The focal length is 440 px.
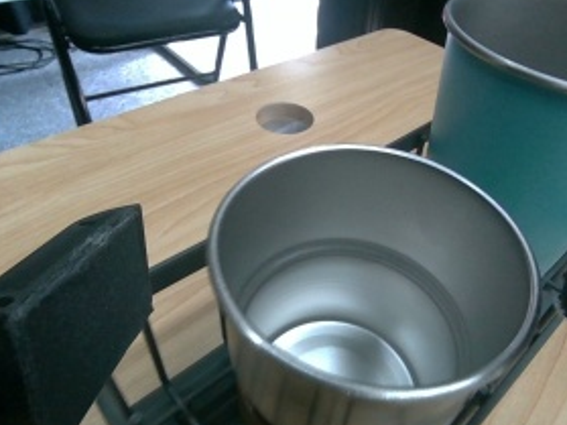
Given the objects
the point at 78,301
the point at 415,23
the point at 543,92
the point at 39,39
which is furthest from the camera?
the point at 39,39

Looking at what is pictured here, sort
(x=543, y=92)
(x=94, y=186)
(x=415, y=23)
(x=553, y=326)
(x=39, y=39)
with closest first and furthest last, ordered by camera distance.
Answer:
(x=543, y=92) → (x=553, y=326) → (x=94, y=186) → (x=415, y=23) → (x=39, y=39)

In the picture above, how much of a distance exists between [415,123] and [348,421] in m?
0.334

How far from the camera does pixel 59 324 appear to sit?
0.066 meters

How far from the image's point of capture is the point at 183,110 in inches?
15.01

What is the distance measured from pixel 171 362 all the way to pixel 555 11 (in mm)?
227

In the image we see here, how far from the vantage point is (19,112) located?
1419 mm

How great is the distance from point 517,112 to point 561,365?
167 mm

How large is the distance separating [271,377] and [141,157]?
10.86 inches

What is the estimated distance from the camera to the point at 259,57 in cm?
170.9

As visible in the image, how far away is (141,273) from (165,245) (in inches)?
7.41

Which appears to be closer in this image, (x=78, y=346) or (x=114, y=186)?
(x=78, y=346)

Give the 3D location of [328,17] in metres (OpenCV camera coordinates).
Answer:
(0.143, -0.614, 1.370)

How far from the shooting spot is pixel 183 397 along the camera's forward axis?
0.199 m

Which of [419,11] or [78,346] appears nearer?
[78,346]

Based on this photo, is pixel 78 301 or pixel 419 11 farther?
pixel 419 11

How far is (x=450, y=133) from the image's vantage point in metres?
0.150

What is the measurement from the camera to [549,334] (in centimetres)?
21.8

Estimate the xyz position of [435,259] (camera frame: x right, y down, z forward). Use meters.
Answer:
(0.049, 0.015, 0.138)

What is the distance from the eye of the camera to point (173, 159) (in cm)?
33.2

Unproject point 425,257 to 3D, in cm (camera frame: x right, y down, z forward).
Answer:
(4.7, 1.5, 14.1)

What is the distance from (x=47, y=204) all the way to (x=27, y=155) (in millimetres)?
59

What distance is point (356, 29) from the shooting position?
54.07 inches
